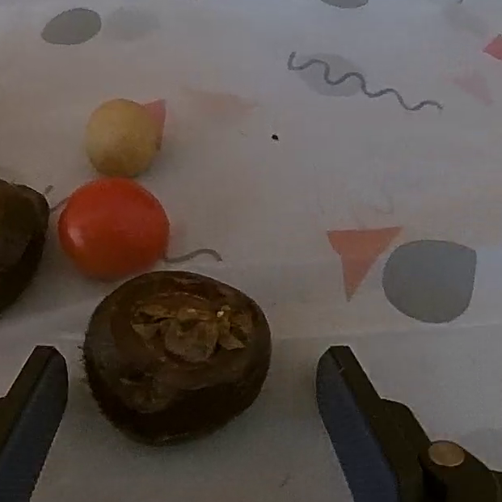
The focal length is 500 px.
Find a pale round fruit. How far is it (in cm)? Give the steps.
Location: (120, 136)
Endpoints: (85, 134), (161, 142)
Size in pixels = √((161 − 85)² + (142 − 134)²) = 76 px
True size ≈ 2.6 cm
Depth = focal length × true size / size in pixels = 500 × 2.6 / 76 = 17.1 cm
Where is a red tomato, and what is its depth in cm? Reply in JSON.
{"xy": [113, 228], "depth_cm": 13.5}
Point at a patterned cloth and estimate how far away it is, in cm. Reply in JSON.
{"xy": [444, 141], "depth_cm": 17.3}
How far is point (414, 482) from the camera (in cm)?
6.6
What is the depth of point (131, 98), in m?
0.20
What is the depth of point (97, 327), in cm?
11.5
